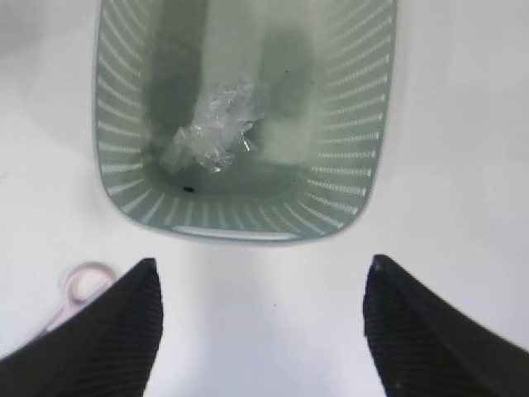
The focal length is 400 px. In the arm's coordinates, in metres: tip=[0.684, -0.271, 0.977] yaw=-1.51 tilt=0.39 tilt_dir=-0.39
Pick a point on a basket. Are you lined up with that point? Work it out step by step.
Basket: at (240, 232)
Going straight down, the gripper lands at: (217, 203)
Gap right in the image ~ 0.009 m
Gap up in the image ~ -0.012 m
Image right, in the arm's axes = (cos(yaw), sin(yaw)) = (cos(-1.51), sin(-1.51)) = (0.061, -0.998)
Image up, in the arm's axes = (-sin(yaw), cos(yaw)) = (0.998, 0.061)
Move = gap right * image right + gap up * image up = 0.009 * (0.061, -0.998) + (-0.012) * (0.998, 0.061) = (-0.011, -0.010) m
Goal = tip + move = (0.684, -0.271) + (-0.011, -0.010) = (0.673, -0.281) m
Length of the move = sqrt((-0.011)**2 + (-0.010)**2) = 0.015 m
Lined up (within 0.02 m)? 0.015 < 0.02, so yes
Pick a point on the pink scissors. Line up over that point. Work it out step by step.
Pink scissors: at (78, 289)
Going straight down, the gripper lands at: (217, 203)
Gap right in the image ~ -0.094 m
Gap up in the image ~ -0.058 m
Image right, in the arm's axes = (cos(yaw), sin(yaw)) = (cos(-1.51), sin(-1.51)) = (0.061, -0.998)
Image up, in the arm's axes = (-sin(yaw), cos(yaw)) = (0.998, 0.061)
Move = gap right * image right + gap up * image up = -0.094 * (0.061, -0.998) + (-0.058) * (0.998, 0.061) = (-0.064, 0.090) m
Goal = tip + move = (0.684, -0.271) + (-0.064, 0.090) = (0.620, -0.181) m
Length of the move = sqrt((-0.064)**2 + 0.090**2) = 0.110 m
Lined up to begin with (within 0.02 m)? 0.110 >= 0.02, so no
